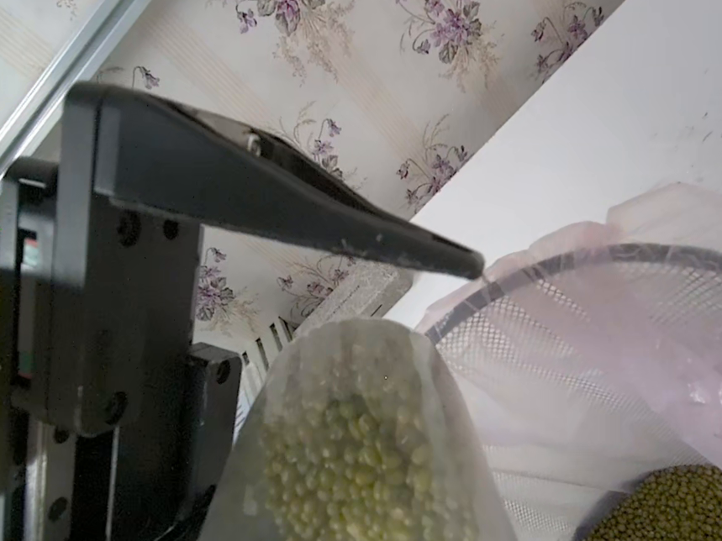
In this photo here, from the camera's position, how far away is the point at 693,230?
0.733ft

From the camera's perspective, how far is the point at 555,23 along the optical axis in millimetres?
740

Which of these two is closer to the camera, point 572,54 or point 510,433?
point 510,433

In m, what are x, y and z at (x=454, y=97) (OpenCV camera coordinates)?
(0.119, -0.202, 0.741)

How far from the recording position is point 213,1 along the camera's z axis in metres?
0.58

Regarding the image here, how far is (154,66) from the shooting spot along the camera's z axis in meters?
0.59

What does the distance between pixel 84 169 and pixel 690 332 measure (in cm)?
23.9

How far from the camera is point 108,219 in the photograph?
124 millimetres

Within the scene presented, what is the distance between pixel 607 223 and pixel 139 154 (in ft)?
0.65

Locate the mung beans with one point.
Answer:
[360, 480]

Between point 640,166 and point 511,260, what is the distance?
1.236ft

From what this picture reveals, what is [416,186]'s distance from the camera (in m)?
0.79

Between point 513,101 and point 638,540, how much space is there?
545 millimetres

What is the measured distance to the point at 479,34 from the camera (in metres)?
0.71

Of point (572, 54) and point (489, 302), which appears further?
point (572, 54)

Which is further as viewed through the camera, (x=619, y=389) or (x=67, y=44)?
(x=67, y=44)

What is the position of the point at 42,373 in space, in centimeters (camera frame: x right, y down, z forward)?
(-7.1, 2.2, 12.4)

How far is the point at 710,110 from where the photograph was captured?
558 millimetres
